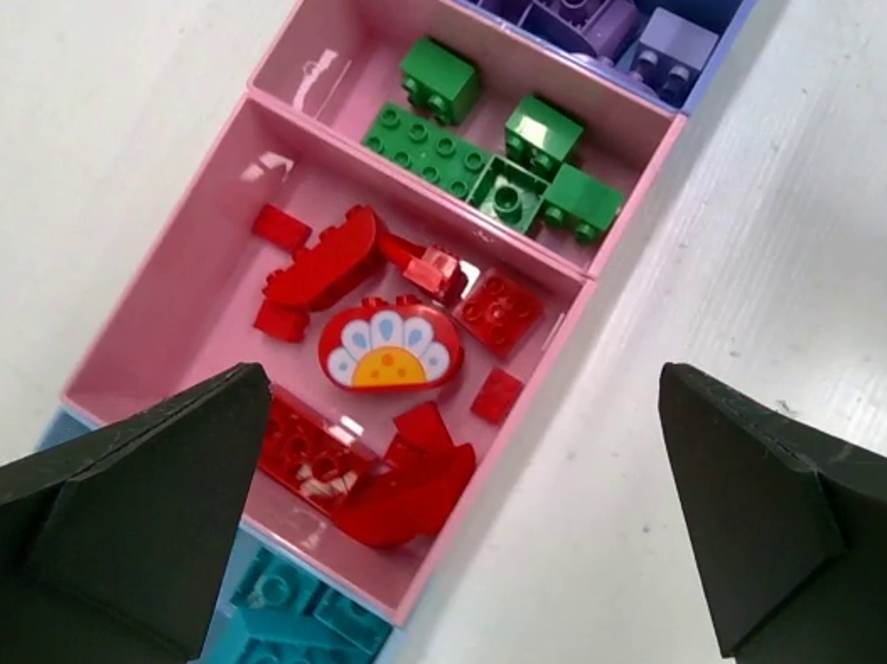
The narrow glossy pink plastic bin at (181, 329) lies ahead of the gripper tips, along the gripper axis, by 0.11 metres.
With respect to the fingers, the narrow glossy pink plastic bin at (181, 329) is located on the left.
